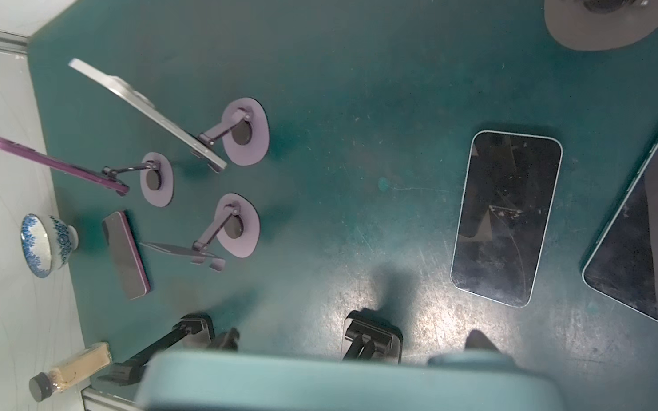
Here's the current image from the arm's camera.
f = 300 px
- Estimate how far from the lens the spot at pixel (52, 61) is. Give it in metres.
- About 0.641 metres.
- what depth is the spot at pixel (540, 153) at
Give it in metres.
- That's 0.249 metres.
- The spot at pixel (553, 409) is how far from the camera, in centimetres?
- About 6.1 centimetres.
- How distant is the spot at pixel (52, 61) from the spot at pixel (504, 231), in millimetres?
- Straight line: 885 millimetres.
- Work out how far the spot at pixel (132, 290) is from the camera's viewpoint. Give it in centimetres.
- That's 59.2 centimetres.
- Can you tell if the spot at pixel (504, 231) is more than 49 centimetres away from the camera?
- Nope.
